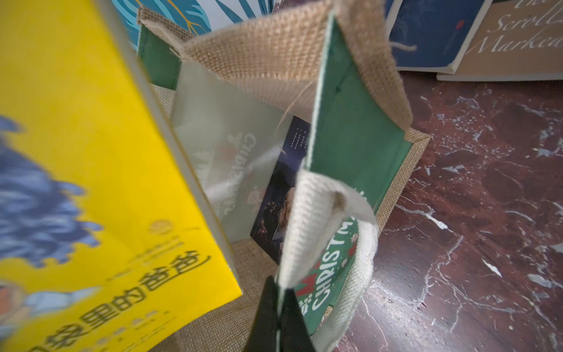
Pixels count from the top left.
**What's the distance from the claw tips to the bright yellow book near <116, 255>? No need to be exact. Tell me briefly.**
Roughly 3 inches.

